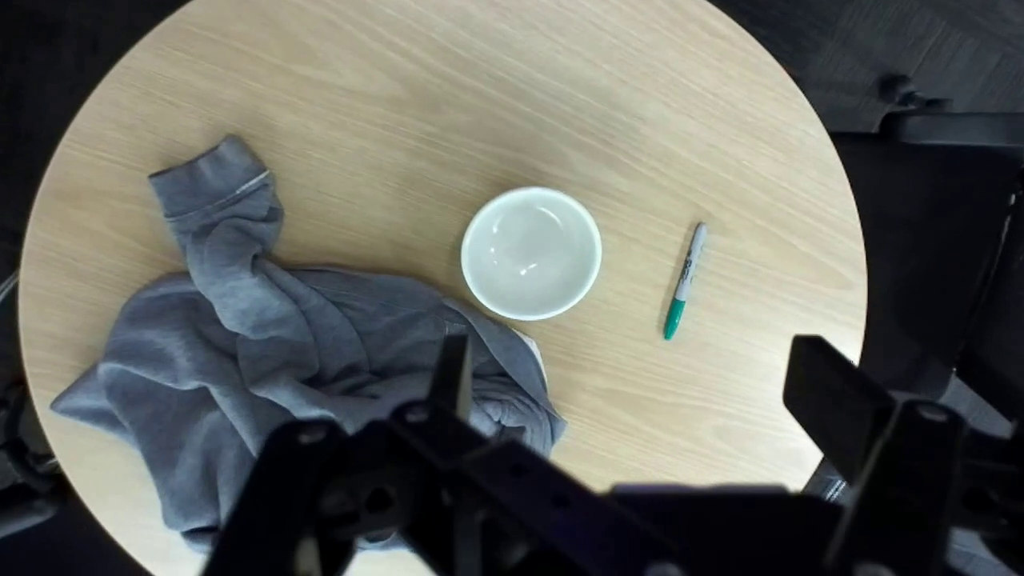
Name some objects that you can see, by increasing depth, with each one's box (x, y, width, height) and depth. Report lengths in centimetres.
1. gray sweatshirt: [52, 136, 514, 414]; 54.7 cm
2. white bowl: [461, 187, 141, 134]; 59.0 cm
3. green marker pen: [664, 222, 43, 119]; 62.3 cm
4. black chair: [805, 77, 219, 497]; 90.1 cm

